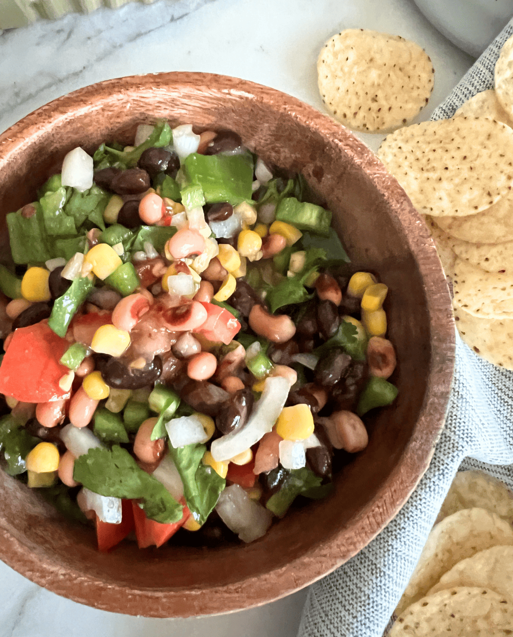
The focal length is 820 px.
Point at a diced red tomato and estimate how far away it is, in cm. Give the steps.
Position in the image: (154, 527)
Edge pixels: (135, 528), (186, 521)
Span in pixels = √((186 - 135)² + (528 - 521)²) = 51 px
Physical span ≈ 1.2 cm
Distance from the camera = focal length × physical span / span in pixels = 820 × 1.2 / 51 = 19.3 cm
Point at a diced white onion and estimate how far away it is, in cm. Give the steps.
Position in the image: (254, 421)
Edge pixels: (218, 462), (288, 381)
Span in pixels = √((288 - 218)² + (462 - 381)²) = 107 px
Physical span ≈ 2.6 cm
Distance from the camera = focal length × physical span / span in pixels = 820 × 2.6 / 107 = 19.9 cm
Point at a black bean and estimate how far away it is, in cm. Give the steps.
Position in the image: (127, 373)
Edge pixels: (96, 368), (159, 376)
Span in pixels = √((159 - 96)² + (376 - 368)²) = 64 px
Physical span ≈ 1.5 cm
Distance from the camera = focal length × physical span / span in pixels = 820 × 1.5 / 64 = 19.2 cm
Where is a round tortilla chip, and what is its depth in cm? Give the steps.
Position in the image: (373, 80)
Edge pixels: (317, 67), (431, 91)
Span in pixels = √((431 - 317)² + (91 - 67)²) = 116 px
Physical span ≈ 3.8 cm
Distance from the camera = focal length × physical span / span in pixels = 820 × 3.8 / 116 = 26.9 cm
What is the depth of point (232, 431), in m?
0.20
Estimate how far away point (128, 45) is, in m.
0.27
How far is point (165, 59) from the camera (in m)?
0.28
